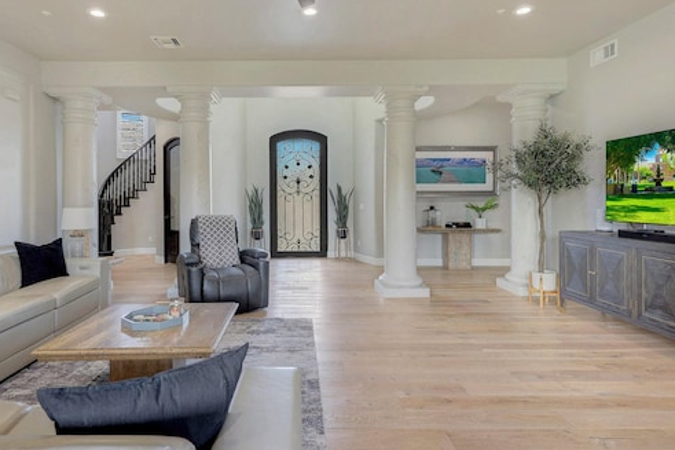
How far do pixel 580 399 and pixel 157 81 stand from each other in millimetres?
5160

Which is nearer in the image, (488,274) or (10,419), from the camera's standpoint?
(10,419)

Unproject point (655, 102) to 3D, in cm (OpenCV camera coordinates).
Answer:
(304, -120, 405)

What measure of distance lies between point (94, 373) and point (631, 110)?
5.50 metres

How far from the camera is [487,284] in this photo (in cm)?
602

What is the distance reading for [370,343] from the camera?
142 inches

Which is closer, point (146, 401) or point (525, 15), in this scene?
point (146, 401)

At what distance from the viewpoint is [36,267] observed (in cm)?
356

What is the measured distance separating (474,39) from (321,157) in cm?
430

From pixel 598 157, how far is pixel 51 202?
6702 millimetres

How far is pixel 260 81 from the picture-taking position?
4.79 metres

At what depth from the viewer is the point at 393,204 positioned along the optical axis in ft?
17.2

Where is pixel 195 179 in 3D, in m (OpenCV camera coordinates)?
(-1.86, -0.60, 4.98)

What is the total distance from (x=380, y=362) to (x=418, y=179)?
473 cm

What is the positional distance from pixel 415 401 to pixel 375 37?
137 inches

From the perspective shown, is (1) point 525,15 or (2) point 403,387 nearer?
(2) point 403,387

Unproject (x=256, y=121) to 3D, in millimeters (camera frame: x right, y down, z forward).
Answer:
(-1720, -2171, 8019)

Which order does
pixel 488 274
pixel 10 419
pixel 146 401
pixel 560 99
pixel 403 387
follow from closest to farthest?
pixel 146 401 → pixel 10 419 → pixel 403 387 → pixel 560 99 → pixel 488 274

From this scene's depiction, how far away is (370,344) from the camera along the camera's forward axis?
358 cm

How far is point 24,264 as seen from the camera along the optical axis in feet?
11.5

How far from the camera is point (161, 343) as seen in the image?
220 centimetres

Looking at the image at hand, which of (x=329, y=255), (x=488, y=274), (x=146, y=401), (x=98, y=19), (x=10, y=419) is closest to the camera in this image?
(x=146, y=401)

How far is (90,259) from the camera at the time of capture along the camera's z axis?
4.05 m
